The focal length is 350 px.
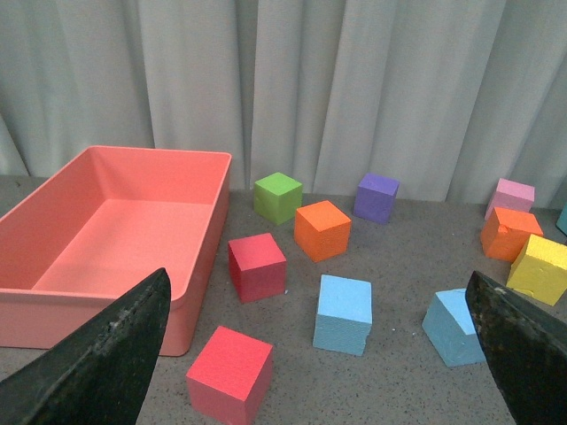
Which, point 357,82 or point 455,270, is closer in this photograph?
point 455,270

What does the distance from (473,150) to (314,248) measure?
15.20 inches

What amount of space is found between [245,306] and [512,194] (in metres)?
0.501

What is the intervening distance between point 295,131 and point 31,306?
0.482 meters

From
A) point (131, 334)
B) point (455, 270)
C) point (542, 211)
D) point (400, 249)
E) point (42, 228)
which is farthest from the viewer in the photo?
point (542, 211)

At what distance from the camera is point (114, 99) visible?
2.038ft

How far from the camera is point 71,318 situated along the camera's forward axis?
0.347 meters

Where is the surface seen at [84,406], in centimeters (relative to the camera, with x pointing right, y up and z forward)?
(-3.6, -3.4, 6.3)

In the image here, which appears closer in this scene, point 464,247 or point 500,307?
point 500,307

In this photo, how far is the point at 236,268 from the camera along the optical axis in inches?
17.61

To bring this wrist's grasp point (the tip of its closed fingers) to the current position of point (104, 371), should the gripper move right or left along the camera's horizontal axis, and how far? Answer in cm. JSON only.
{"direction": "left", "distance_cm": 4.5}

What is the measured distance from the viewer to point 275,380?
0.371 metres

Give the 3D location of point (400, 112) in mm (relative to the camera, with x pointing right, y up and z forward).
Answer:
(207, 187, 622)

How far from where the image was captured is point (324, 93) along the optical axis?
620mm

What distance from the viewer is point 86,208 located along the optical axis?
0.585 metres

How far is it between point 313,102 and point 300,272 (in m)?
0.308

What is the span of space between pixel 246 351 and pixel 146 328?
271mm

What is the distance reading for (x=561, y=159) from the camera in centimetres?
65.2

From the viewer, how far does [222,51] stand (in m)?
0.568

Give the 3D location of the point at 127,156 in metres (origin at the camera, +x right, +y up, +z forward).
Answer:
(-0.268, 0.106, 0.605)

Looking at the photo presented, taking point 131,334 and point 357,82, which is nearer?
point 131,334

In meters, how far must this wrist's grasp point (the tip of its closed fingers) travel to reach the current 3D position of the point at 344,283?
0.323

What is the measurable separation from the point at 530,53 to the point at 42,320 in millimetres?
760

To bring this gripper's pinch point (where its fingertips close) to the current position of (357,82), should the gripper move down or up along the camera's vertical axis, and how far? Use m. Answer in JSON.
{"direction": "up", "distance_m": 0.241}

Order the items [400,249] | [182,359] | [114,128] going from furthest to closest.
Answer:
[114,128]
[400,249]
[182,359]

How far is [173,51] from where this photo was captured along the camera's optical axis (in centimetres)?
57.2

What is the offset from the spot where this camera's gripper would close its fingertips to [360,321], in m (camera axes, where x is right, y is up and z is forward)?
(0.070, -0.090, 0.267)
